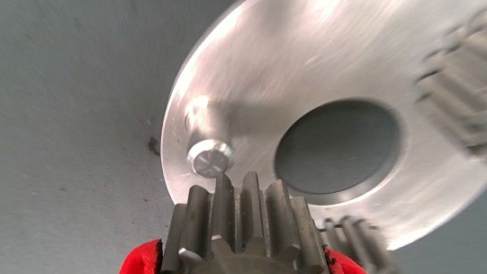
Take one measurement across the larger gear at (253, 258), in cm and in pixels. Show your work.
Physical size ≈ 3.7 cm
Endpoints: (162, 273), (321, 248)
Size in the image = √((321 − 162)² + (273 − 248)²) = 161 px
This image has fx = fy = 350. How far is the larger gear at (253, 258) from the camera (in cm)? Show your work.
Distance from the camera = focal length × physical size ÷ size in the image = 350 × 3.7 ÷ 161 = 8.0 cm
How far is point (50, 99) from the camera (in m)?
0.128
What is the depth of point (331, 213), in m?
0.160
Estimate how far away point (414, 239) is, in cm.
16.8
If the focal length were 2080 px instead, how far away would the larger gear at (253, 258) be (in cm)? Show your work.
Distance from the camera = focal length × physical size ÷ size in the image = 2080 × 3.7 ÷ 161 = 47.8 cm
